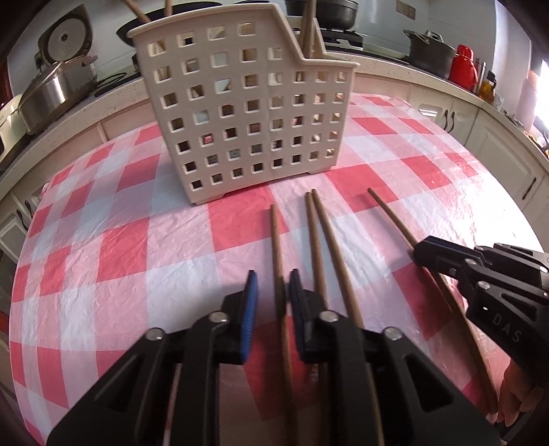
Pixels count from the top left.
[request] whether the spot at column 255, row 216 is farther from the viewer than the basket located at column 240, row 113
(Y/N)
[reply] Y
[request] I'd like the distance from the camera to the spot at column 302, row 106. Report lengths in m. Digits only.
[reply] 0.133
[request] ok so the spot at column 240, row 240 and the spot at column 374, row 56, which one is further away from the camera in this shot
[reply] spot at column 374, row 56
[request] Checking: how far is the spot at column 348, row 64 from my camera right now? Report lengths in m. Digits only.
[reply] 0.111
[request] Find the depth of the spot at column 390, row 234. Report lengths in m. Digits only.
[reply] 0.150
[request] Checking: how far is the basket located at column 240, row 113 from the spot at column 374, row 56? Report lengths in m. Digits only.
[reply] 0.521
[request] How far from the camera would you say the spot at column 365, row 321 is? Report lengths in m. Digits only.
[reply] 0.111
[request] From the spot at column 365, row 321, how far is the spot at column 348, row 64? Report lengths in m. Digits only.
[reply] 0.172
